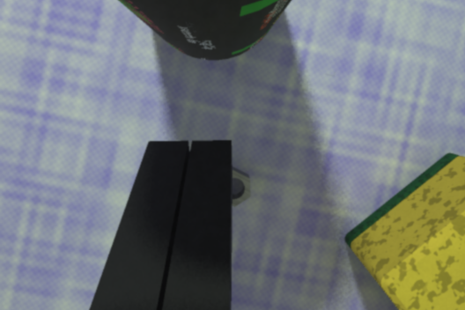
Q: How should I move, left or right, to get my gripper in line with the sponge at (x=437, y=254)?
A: right
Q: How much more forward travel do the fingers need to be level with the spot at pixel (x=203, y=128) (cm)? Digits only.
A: 3.3
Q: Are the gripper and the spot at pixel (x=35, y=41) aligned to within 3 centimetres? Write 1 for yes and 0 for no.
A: 0
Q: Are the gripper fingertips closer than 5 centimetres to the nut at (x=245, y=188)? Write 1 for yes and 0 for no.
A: 1
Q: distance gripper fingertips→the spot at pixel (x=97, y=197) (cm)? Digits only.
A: 5.9
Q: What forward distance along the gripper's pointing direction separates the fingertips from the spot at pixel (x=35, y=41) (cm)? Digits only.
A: 4.8
